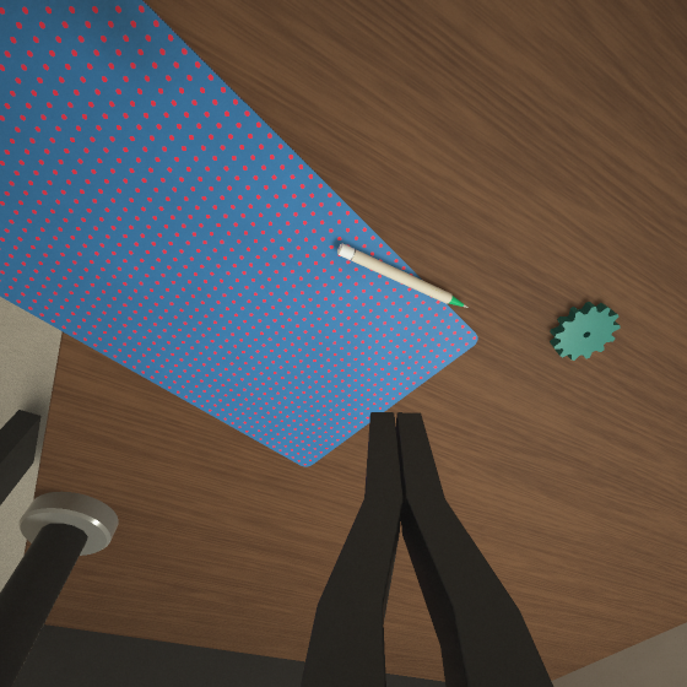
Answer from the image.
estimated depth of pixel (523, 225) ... 10 inches
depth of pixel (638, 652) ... 28 inches
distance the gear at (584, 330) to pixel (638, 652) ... 32 inches
